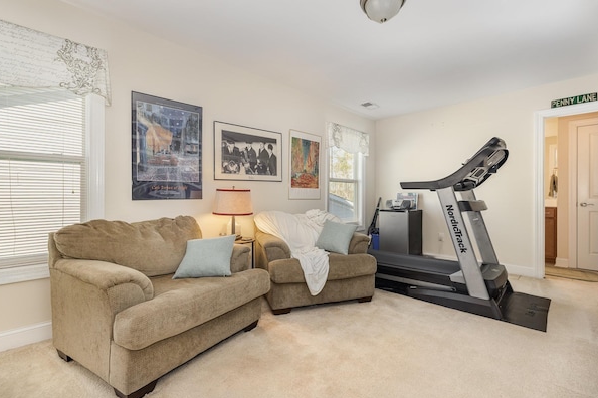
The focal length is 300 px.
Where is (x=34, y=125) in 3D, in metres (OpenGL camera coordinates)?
(-1.89, 0.53, -2.22)

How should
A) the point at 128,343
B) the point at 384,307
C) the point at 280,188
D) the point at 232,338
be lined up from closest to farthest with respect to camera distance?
the point at 128,343 → the point at 232,338 → the point at 384,307 → the point at 280,188

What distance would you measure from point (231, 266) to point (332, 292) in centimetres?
101

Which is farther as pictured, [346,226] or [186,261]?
[346,226]

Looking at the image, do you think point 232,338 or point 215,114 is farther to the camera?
point 215,114

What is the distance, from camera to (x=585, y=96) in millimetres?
3406

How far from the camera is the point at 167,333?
5.42 ft

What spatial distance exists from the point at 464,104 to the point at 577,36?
1827 millimetres

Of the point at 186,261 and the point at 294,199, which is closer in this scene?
the point at 186,261

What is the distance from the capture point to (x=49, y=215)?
2279 mm

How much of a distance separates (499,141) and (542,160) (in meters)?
1.54

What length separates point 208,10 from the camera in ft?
7.72

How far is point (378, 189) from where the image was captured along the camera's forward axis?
5.43 m

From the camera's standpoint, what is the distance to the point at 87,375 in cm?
181

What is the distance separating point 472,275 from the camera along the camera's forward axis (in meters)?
2.75

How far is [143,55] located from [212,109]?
2.48 ft

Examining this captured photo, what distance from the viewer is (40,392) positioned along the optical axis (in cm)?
165

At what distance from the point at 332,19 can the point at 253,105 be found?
4.78 feet

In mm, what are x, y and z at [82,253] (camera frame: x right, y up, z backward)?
(-1370, -348, -1962)

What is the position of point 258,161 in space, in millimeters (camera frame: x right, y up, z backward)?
(-475, 451, -3626)

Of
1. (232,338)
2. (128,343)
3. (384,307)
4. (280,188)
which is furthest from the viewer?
(280,188)

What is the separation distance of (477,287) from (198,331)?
7.94ft

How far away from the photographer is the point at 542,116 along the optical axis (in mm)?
3715
